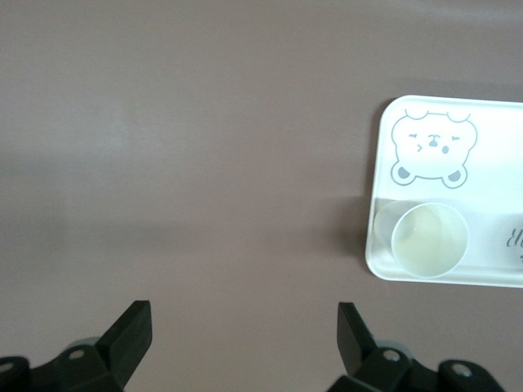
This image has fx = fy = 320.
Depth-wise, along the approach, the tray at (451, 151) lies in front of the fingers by 22cm.
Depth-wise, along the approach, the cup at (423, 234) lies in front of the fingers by 22cm.
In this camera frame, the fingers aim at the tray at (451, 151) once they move up.
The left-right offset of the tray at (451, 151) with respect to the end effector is 23cm right.
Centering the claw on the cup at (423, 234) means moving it 20cm right and 0cm up.
